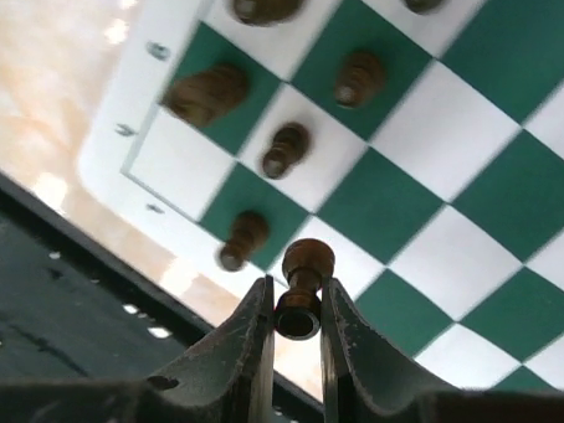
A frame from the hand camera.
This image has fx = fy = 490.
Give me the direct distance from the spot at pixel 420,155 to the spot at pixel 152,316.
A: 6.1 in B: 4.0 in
A
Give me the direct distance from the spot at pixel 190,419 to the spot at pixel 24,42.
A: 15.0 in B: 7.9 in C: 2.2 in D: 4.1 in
B
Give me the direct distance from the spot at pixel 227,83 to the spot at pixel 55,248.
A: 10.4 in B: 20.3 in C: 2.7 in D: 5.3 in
D
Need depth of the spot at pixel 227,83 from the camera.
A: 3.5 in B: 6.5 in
B
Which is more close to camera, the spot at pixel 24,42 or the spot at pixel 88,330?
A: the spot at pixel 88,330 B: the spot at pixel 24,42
B
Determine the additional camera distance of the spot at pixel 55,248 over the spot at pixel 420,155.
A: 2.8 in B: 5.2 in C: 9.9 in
A
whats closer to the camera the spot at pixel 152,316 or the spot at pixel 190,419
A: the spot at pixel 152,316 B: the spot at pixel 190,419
B
